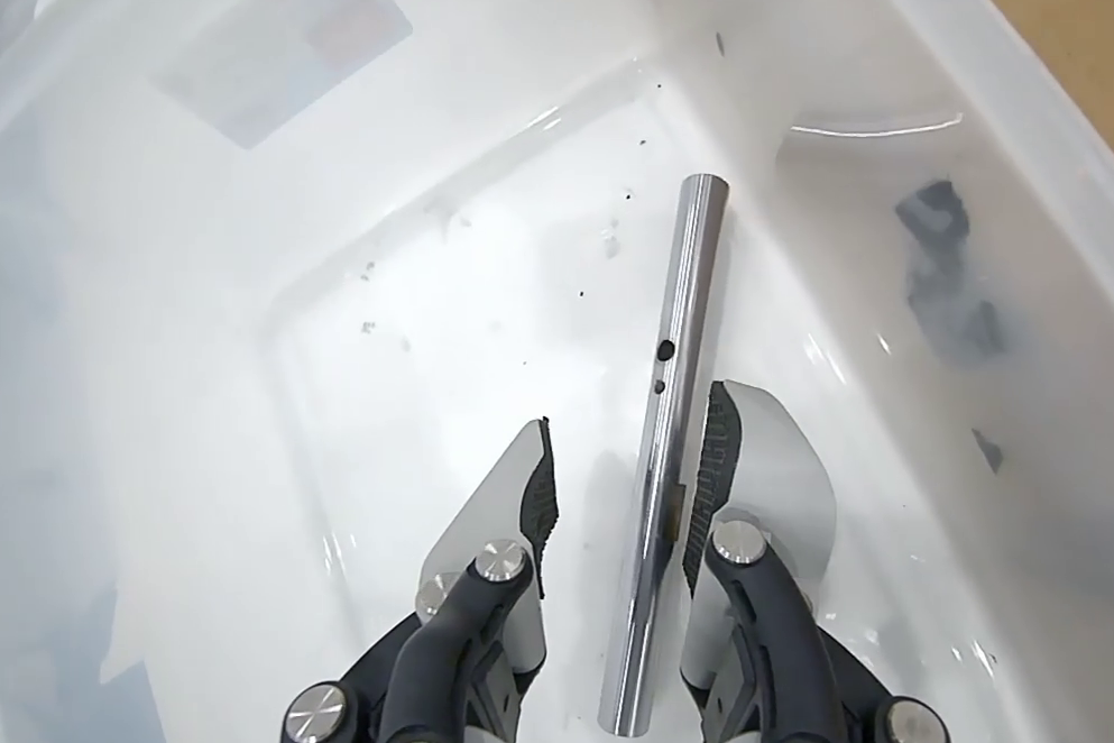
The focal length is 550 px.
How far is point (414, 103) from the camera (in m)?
0.166
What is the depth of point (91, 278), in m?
0.163
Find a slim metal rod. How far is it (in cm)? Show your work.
Location: (626, 698)
Edges: (622, 736), (709, 176)
Size in the image = √((709 - 622)² + (736 - 176)²) = 567 px
True size ≈ 14.9 cm
Depth = focal length × true size / size in the image = 550 × 14.9 / 567 = 14.5 cm
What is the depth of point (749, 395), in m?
0.104
